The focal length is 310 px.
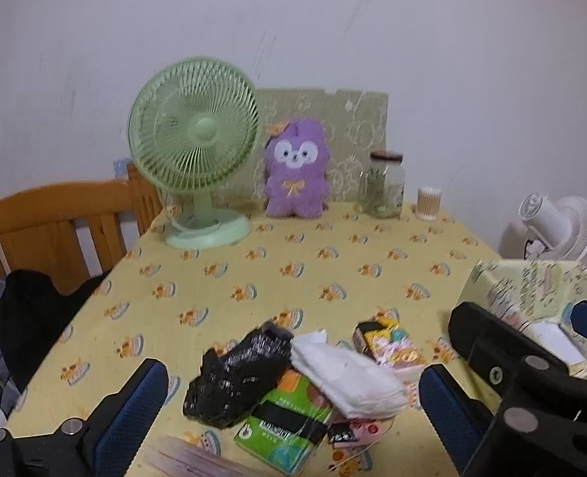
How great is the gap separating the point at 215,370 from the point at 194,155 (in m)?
0.325

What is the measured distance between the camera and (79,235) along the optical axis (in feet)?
2.431

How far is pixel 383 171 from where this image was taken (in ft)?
2.044

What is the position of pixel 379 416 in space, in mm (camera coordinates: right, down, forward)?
(65, 130, 195)

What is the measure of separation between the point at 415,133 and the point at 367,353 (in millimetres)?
616

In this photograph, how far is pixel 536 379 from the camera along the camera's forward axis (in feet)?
0.156

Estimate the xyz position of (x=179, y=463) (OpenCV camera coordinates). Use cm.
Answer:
(-7.9, 15.0, 15.7)

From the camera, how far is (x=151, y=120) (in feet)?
1.265

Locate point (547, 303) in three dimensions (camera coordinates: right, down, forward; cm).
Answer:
(31.7, 6.9, 28.1)

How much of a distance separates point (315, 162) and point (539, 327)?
1.676ft

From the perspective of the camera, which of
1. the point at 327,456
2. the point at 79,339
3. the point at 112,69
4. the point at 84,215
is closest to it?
the point at 327,456

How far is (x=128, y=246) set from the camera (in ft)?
2.525

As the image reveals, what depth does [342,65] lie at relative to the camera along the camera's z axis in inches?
24.90

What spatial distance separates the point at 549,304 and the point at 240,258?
0.461 meters

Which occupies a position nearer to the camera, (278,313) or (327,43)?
(278,313)

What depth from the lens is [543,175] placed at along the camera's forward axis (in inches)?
29.06

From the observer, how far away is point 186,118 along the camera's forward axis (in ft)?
1.334

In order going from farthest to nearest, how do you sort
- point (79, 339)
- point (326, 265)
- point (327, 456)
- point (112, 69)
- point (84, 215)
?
point (84, 215) → point (112, 69) → point (326, 265) → point (79, 339) → point (327, 456)

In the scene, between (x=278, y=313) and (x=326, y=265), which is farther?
(x=326, y=265)

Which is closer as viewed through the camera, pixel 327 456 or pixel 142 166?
pixel 327 456

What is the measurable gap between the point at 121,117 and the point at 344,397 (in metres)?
0.765

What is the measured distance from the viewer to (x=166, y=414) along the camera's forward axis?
0.223 metres

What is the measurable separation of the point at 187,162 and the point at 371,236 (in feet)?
1.153
